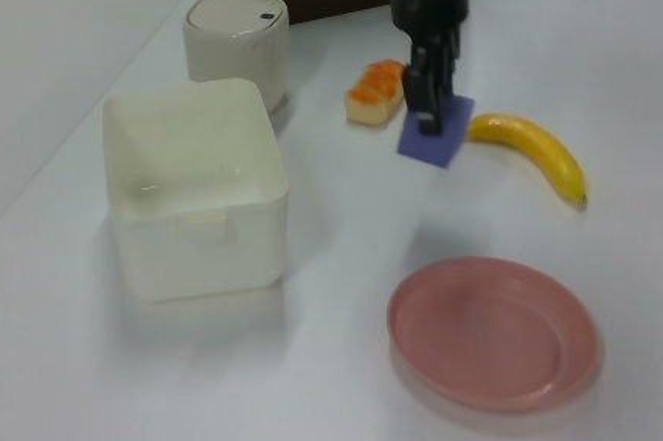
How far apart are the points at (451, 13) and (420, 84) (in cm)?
7.5
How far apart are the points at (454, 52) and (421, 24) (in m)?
0.088
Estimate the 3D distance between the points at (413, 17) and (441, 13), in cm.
2.7
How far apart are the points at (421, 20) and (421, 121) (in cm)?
12.1
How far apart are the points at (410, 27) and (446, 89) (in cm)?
13.1
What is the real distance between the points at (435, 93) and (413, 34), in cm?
7.2
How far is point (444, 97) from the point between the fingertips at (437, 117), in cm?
2.8
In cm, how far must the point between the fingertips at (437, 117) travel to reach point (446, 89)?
3.3
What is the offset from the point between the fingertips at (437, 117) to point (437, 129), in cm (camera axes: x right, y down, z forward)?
-0.7, 1.4, -2.9
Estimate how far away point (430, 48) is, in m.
0.934
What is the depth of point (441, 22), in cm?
91.8
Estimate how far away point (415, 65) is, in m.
0.931
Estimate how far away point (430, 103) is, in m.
0.947
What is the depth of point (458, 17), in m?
0.923
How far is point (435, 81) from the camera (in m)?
0.964
